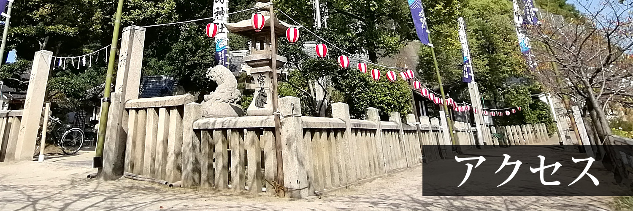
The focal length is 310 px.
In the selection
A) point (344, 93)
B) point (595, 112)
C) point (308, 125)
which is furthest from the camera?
point (344, 93)

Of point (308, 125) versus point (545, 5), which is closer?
point (308, 125)

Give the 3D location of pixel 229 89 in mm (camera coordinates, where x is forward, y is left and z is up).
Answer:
(4824, 1350, 245)

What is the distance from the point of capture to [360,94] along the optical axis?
41.2 feet

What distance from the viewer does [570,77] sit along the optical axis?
5031mm

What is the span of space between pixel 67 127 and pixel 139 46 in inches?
354

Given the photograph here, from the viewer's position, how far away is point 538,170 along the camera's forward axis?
5.85 m

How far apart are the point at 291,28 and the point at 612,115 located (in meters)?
7.93

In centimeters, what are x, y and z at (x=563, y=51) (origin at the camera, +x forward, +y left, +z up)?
(526, -417, 91)

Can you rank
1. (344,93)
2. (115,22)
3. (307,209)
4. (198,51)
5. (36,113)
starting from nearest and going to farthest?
(307,209), (115,22), (36,113), (344,93), (198,51)

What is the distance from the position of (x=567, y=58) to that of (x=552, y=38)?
44.4 inches

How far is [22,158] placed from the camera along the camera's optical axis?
23.0 feet

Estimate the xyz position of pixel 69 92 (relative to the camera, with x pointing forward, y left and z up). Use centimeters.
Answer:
(1336, 1060, 55)

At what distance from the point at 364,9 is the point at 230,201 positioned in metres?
13.6

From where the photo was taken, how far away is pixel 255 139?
3.73 metres

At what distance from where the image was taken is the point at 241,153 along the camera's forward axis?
3816 millimetres

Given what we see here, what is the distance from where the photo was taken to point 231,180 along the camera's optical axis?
3889 mm

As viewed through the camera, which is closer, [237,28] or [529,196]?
[529,196]

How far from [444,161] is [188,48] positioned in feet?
41.1

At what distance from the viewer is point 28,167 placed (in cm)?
621

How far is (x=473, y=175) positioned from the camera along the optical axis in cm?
588

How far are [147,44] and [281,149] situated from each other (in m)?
15.6

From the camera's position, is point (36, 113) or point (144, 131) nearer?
point (144, 131)
